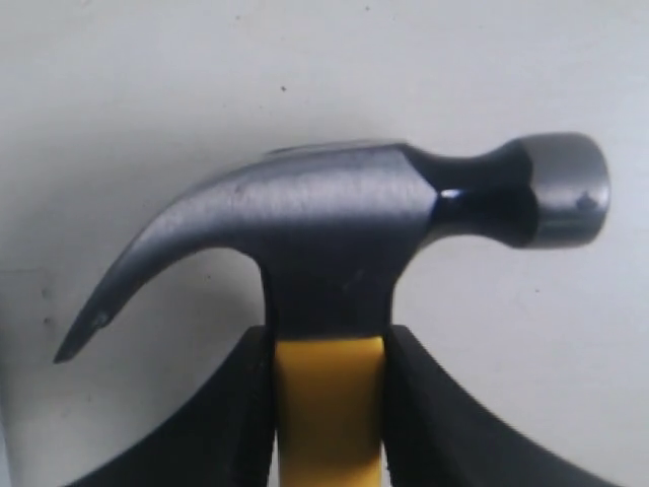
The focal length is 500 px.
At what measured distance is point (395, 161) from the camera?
0.291 ft

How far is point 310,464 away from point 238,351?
0.095 ft

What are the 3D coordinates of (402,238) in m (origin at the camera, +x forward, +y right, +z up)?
(0.091, 0.014, -0.003)

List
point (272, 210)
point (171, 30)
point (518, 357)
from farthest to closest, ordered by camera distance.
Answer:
point (518, 357)
point (171, 30)
point (272, 210)

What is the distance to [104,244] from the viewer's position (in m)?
0.142

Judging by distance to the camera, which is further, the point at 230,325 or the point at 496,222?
the point at 230,325

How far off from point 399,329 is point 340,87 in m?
0.067

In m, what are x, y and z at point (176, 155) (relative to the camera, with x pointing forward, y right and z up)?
(0.139, -0.040, 0.019)

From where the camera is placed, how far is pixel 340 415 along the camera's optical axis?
0.102 meters

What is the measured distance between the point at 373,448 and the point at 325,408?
15 mm

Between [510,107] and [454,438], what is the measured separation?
99 mm

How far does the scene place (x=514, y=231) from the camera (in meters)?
0.089

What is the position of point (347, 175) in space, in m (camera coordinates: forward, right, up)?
(0.088, 0.004, 0.009)

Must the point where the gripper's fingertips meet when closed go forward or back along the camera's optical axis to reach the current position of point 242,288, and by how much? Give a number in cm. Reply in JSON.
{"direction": "forward", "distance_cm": 2.6}

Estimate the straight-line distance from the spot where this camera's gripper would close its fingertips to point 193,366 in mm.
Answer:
51

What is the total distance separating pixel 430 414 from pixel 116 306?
0.064 meters

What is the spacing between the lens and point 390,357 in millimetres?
101

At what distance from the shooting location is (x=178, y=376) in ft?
0.494

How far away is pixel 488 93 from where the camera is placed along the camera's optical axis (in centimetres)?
13.9

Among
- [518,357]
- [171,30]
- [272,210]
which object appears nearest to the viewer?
[272,210]

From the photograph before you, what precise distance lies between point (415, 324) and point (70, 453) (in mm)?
112

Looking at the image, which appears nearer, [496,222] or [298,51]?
[496,222]

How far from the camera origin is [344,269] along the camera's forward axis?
0.305 feet

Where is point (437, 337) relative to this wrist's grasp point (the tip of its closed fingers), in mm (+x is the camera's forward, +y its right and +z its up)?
(31, 33, -1)

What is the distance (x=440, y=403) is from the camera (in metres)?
0.082

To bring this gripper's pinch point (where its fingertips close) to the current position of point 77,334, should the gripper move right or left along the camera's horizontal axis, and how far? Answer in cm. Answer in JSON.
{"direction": "left", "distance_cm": 5.2}
